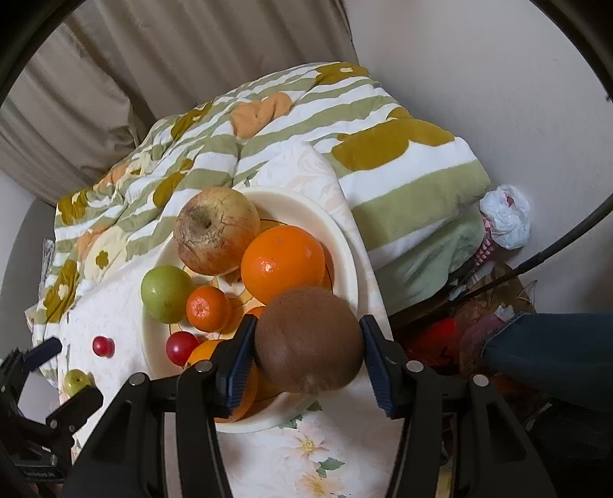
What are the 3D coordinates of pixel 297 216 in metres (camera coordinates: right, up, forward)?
(-0.008, 0.037, 0.189)

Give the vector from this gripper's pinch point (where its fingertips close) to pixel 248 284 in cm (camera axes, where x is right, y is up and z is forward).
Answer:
(-4.1, 2.1, 2.8)

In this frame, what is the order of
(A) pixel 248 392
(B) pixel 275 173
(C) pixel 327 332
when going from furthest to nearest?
(B) pixel 275 173, (A) pixel 248 392, (C) pixel 327 332

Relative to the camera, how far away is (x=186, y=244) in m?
0.157

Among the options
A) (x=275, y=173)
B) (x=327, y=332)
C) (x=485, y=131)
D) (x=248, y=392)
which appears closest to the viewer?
(x=327, y=332)

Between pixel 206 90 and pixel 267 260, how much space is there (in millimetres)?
1296

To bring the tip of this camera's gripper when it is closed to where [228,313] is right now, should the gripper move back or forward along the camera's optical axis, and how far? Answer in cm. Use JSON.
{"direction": "forward", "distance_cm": 4.2}

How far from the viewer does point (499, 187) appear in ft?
1.397

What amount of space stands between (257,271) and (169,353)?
110 mm

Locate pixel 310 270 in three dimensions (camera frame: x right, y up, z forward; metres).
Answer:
(0.002, -0.005, 0.148)

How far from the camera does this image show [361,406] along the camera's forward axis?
0.136m

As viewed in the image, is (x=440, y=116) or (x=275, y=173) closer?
(x=275, y=173)

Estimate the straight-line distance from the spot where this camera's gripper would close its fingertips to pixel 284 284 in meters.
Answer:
0.033

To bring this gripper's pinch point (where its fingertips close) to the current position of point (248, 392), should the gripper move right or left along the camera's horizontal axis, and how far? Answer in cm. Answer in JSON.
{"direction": "left", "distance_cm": 3.7}

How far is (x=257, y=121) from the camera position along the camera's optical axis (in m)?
0.618

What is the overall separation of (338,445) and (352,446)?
0.010 metres

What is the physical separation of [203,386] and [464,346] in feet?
1.818

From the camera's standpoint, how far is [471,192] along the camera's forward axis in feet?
1.013

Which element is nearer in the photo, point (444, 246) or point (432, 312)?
point (444, 246)

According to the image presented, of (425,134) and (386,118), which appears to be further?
(386,118)

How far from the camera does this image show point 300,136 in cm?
55.4

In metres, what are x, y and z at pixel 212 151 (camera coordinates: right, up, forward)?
(-0.262, 0.305, 0.557)

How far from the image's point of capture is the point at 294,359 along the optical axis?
0.088 meters

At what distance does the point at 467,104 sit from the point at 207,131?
85.1cm

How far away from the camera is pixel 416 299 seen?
1.699 ft

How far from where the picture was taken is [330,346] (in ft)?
0.297

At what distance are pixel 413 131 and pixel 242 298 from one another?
1.216 feet
